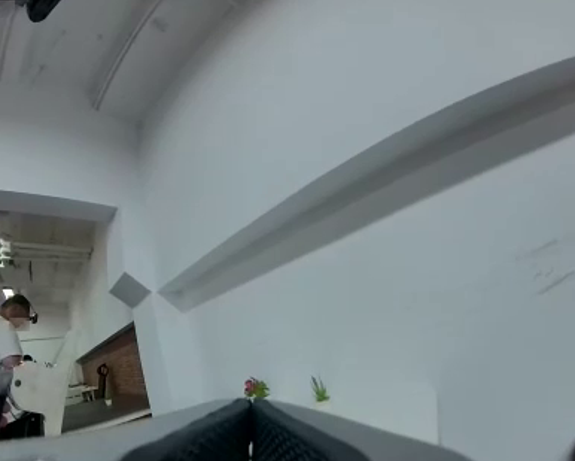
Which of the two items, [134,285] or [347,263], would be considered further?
[134,285]

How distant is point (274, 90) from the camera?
3.031ft

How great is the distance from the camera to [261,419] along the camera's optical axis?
0.077 m

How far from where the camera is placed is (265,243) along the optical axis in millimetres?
998

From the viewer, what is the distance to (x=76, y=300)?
3.494 meters

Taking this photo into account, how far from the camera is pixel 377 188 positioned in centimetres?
78.7

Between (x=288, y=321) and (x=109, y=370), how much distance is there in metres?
3.231

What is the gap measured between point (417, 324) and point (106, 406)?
7.860 ft

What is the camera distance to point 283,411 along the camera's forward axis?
7.8 cm

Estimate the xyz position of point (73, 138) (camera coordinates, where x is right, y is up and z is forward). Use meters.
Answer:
(-1.595, 0.838, 1.305)

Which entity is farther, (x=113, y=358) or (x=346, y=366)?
(x=113, y=358)

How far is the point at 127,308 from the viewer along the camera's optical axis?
1624mm

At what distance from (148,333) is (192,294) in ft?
1.337

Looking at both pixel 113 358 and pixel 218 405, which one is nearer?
pixel 218 405

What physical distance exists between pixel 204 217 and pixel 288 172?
0.464 meters

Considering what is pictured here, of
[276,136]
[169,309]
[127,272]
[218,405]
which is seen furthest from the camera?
[169,309]

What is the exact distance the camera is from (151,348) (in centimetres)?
110.6

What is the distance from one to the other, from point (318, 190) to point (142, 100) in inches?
77.90

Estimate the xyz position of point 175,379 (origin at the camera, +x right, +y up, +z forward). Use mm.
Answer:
(-636, -833, 989)

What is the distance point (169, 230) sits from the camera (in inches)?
47.31

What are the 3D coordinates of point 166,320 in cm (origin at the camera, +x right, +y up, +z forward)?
(-73.5, -52.0, 115.7)

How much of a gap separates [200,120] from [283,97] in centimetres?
59.1

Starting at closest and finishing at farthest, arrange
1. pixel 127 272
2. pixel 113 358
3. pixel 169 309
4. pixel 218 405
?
pixel 218 405 → pixel 127 272 → pixel 169 309 → pixel 113 358
